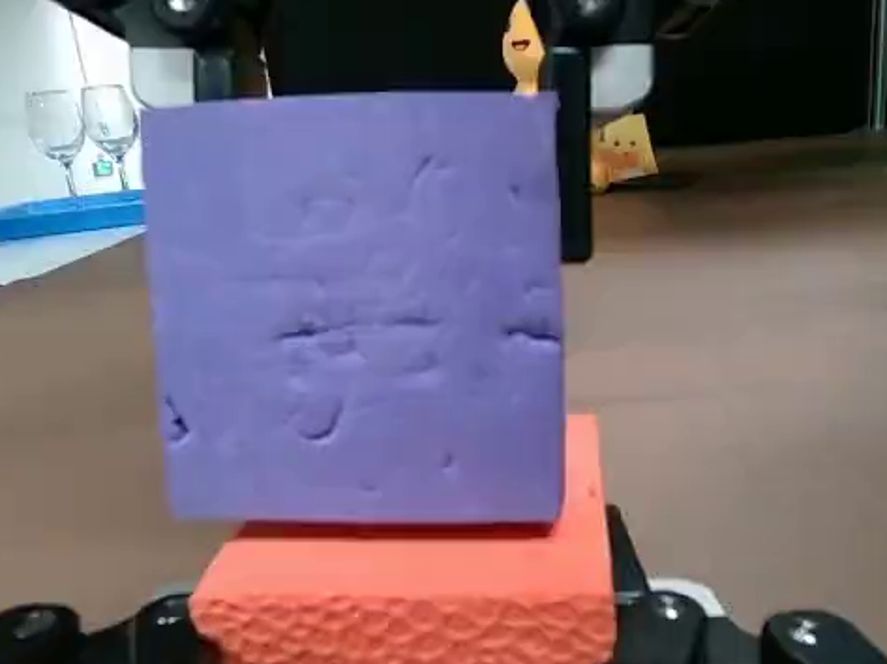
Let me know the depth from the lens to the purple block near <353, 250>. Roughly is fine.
Maybe 9 centimeters.
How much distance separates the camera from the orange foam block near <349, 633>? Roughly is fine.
It's 10 centimeters away.
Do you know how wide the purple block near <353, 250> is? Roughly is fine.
Something like 5 centimeters.
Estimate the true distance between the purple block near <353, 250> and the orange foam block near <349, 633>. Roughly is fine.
It comes to 5 centimeters.
